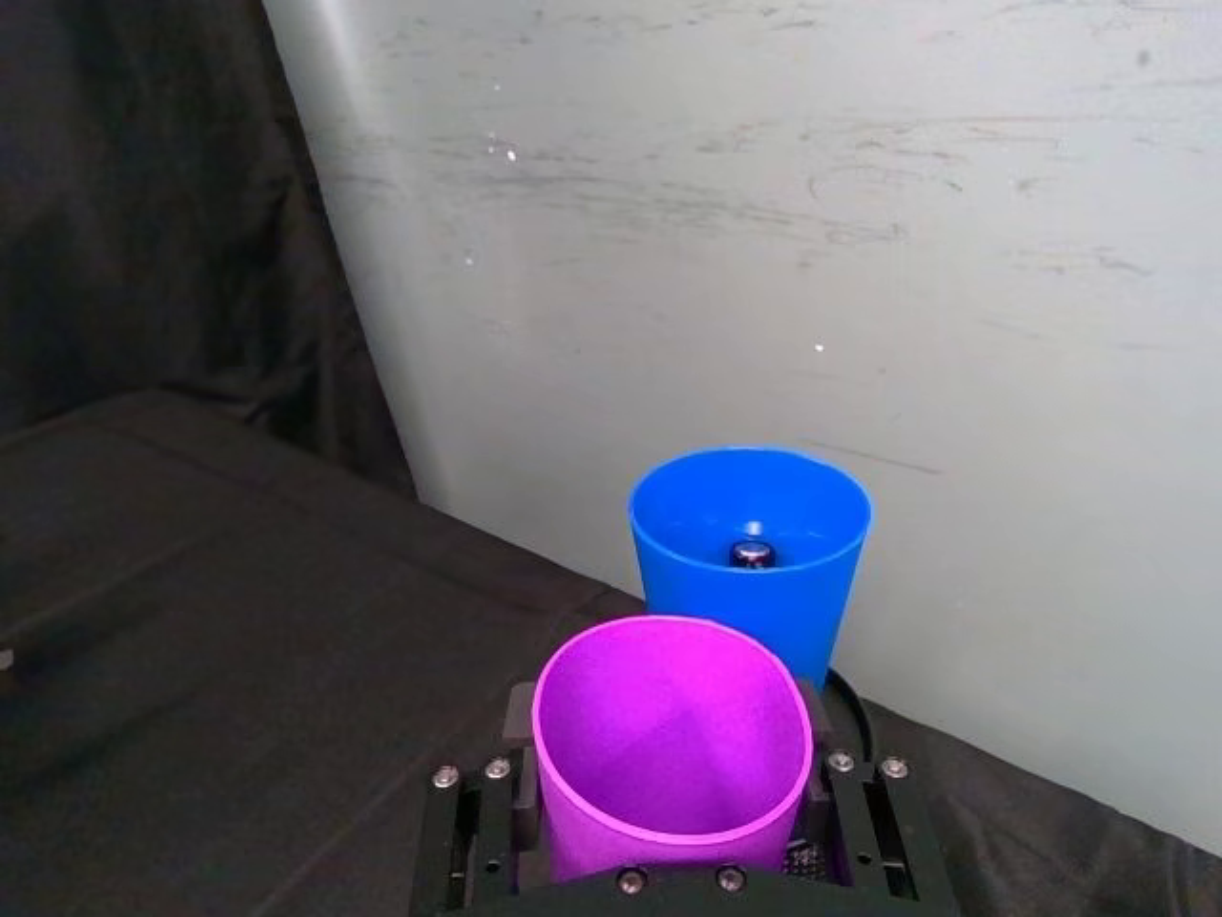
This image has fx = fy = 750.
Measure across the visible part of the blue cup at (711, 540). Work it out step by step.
True size: about 6.1 cm
Edges: (629, 515), (850, 582)
Size in pixels = sqrt((850 - 629)^2 + (582 - 515)^2) = 231 px
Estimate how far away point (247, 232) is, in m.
0.781
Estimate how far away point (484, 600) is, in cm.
44.1
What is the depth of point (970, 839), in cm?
29.1
